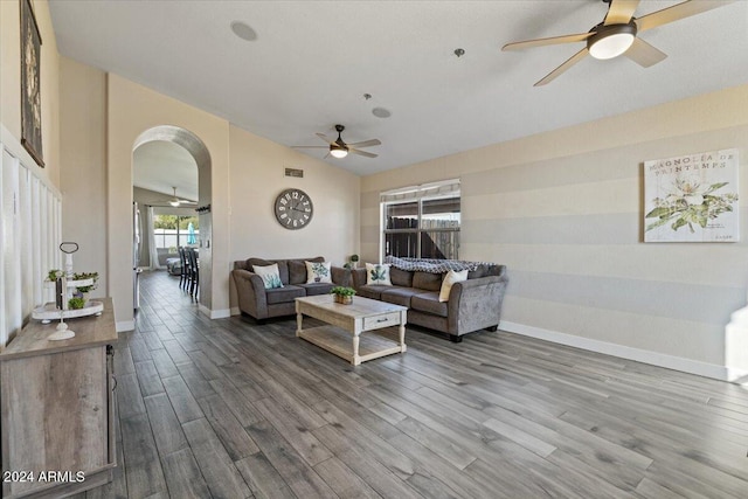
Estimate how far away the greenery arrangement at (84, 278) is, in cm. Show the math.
Endpoints: (72, 279), (98, 279)
Physical size ≈ 18.6 cm
Size in pixels = 98 - 72 = 26 px
Focal length ≈ 330 px
Depth = focal length * physical size / size in pixels = 330 * 18.6 / 26 = 236.1 cm
